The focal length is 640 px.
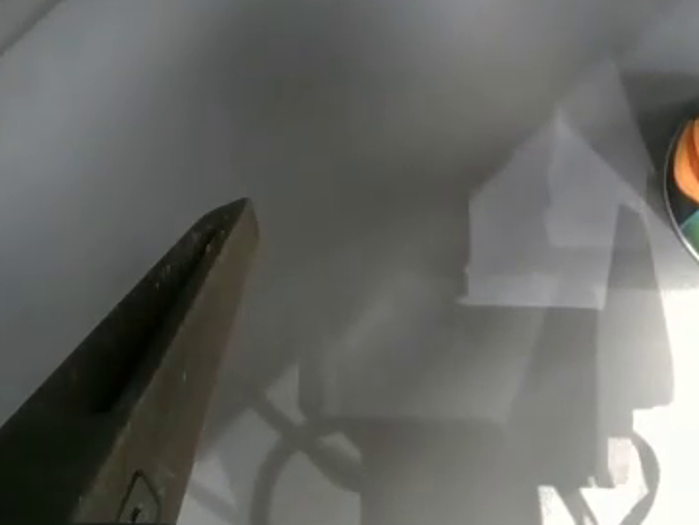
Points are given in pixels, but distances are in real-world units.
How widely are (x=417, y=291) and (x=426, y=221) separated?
0.021m

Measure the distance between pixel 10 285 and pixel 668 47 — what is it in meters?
0.220

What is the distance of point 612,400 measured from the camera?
0.168 meters

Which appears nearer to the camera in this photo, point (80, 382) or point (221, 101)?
point (80, 382)

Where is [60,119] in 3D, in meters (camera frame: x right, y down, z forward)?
(-0.094, -0.048, 0.229)

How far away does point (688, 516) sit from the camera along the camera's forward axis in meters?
0.158

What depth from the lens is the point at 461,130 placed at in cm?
19.2

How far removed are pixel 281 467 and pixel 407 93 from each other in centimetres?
11.9

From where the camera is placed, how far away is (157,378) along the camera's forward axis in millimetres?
88

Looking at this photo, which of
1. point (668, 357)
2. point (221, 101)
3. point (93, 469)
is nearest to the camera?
point (93, 469)

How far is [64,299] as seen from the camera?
218 mm

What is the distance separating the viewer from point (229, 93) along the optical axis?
0.214m

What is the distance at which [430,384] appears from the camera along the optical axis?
7.16 inches

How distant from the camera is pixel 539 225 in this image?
0.181 meters

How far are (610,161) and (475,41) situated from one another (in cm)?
5.7

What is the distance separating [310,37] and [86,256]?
3.95 inches

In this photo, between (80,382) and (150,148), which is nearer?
(80,382)

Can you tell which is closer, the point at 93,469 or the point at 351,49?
the point at 93,469

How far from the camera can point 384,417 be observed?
0.184 m

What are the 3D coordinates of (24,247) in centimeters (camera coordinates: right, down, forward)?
(-10.4, -0.5, 22.5)

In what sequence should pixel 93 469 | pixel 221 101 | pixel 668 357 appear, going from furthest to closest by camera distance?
pixel 221 101 → pixel 668 357 → pixel 93 469

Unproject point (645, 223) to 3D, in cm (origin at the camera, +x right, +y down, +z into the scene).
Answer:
(8.5, -1.1, 17.2)
